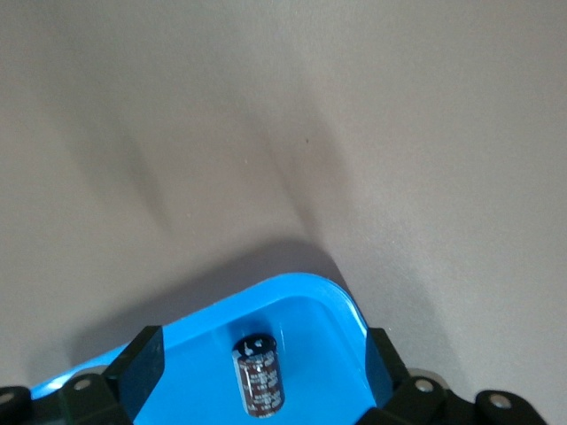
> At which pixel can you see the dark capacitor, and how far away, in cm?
column 257, row 374, 21.7 cm
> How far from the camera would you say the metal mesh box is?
No metal mesh box in this image.
